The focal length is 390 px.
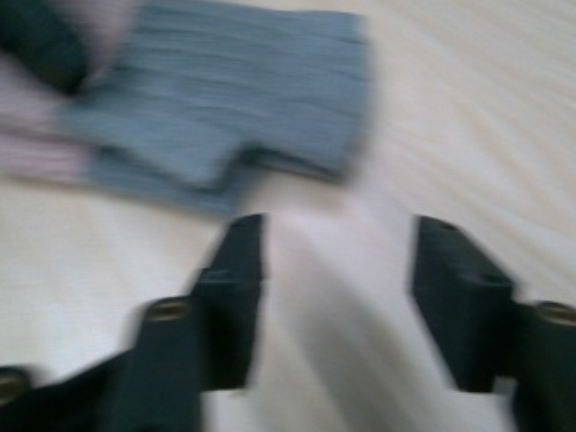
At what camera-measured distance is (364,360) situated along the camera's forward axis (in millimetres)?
121

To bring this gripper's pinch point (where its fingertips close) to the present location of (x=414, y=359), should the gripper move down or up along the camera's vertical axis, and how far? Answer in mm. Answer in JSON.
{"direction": "down", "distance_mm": 38}

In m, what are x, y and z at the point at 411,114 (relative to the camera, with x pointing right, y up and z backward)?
(0.053, 0.044, -0.168)

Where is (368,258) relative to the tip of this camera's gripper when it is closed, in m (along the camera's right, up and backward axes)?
(0.016, -0.009, -0.026)

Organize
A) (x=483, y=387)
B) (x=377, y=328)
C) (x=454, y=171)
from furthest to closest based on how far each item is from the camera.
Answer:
(x=454, y=171), (x=377, y=328), (x=483, y=387)

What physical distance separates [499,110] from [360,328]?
112 mm

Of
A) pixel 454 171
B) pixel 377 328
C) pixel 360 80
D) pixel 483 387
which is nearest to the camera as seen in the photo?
pixel 483 387

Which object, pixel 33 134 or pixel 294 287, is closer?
pixel 294 287

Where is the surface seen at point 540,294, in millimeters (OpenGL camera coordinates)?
(84, -26, -126)

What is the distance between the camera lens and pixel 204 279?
0.072 m

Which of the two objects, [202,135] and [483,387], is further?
[202,135]

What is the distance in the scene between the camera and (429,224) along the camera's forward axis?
92 millimetres

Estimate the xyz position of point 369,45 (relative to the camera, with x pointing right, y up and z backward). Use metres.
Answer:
(0.040, 0.083, -0.190)

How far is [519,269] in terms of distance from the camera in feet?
0.429

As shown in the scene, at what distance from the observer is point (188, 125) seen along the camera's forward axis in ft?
0.527

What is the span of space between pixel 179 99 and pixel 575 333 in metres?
0.156

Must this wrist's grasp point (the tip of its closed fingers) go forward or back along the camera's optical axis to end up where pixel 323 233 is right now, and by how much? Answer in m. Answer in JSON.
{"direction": "forward", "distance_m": 0.032}

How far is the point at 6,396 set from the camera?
55 mm

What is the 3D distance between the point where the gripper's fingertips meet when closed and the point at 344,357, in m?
0.040

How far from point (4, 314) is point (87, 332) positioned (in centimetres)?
3.3

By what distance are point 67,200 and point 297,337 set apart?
0.109m

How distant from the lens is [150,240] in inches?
5.88

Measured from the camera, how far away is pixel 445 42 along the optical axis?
0.613ft

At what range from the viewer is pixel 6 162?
17.2 cm

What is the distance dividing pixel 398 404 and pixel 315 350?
0.029 metres

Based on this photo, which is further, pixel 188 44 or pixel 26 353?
pixel 188 44

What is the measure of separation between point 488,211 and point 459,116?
0.047 m
